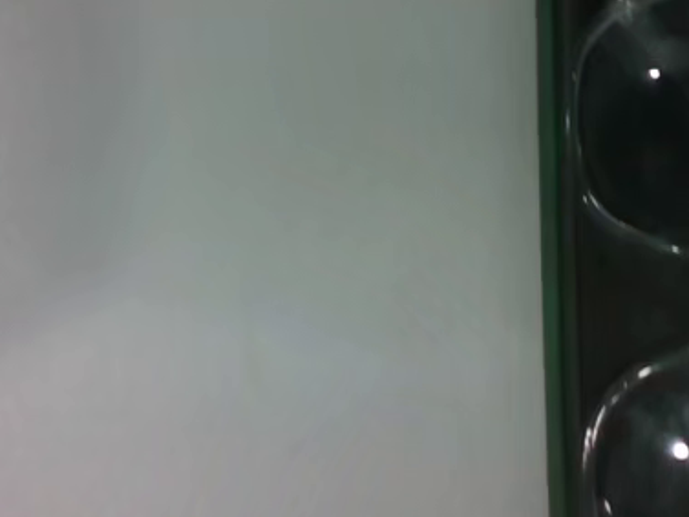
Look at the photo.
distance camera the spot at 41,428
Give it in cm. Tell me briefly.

In camera coordinates, the spot at 41,428 has a depth of 23.3 centimetres.

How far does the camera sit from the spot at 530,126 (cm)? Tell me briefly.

The camera is separated from the spot at 530,126 by 24.2 centimetres.

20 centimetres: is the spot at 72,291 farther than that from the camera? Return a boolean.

True

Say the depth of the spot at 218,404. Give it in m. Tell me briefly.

Seen from the camera, the spot at 218,404 lies at a depth of 0.234 metres.

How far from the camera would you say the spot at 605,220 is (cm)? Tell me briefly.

From the viewpoint of this photo, the spot at 605,220 is 23.1 centimetres away.

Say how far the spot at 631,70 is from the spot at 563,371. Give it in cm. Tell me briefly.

The distance separating the spot at 631,70 and the spot at 563,371 is roughly 6.6 centimetres.

